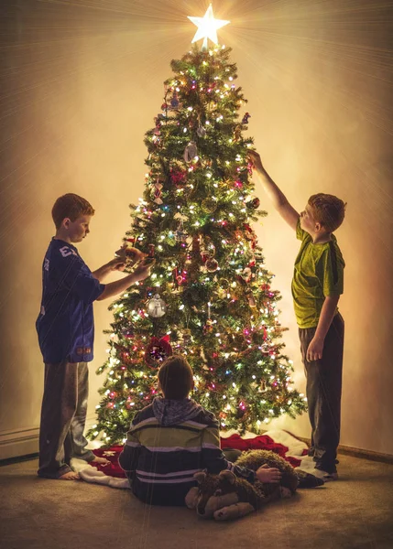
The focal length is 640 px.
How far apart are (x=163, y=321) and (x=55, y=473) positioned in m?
1.14

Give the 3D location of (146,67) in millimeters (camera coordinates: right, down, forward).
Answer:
(-432, -1780, 5488)

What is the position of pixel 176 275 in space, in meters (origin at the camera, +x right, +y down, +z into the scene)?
(-0.13, 0.01, 4.15)

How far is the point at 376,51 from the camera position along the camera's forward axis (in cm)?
479

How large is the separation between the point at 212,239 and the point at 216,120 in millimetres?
784

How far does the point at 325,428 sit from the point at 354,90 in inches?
102

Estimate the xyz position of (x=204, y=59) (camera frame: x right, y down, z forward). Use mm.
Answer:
(55, -1439, 4266)

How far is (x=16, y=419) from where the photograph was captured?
464cm

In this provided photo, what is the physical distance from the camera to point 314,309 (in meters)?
4.12

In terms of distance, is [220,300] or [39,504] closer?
[39,504]

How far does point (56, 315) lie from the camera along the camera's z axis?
155 inches

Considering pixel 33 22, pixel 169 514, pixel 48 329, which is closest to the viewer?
pixel 169 514

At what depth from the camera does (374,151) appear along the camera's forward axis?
4742 millimetres

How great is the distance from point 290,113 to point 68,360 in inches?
111

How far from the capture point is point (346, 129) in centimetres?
493

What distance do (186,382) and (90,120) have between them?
2.69 metres

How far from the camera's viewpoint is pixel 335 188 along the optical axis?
4996mm

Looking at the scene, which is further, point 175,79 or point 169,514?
point 175,79

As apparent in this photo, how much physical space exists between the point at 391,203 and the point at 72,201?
2264mm

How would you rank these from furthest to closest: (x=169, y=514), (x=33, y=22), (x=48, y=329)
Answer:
1. (x=33, y=22)
2. (x=48, y=329)
3. (x=169, y=514)

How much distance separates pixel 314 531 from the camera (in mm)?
2938

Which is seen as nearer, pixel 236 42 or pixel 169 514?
pixel 169 514

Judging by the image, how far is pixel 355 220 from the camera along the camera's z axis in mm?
4855
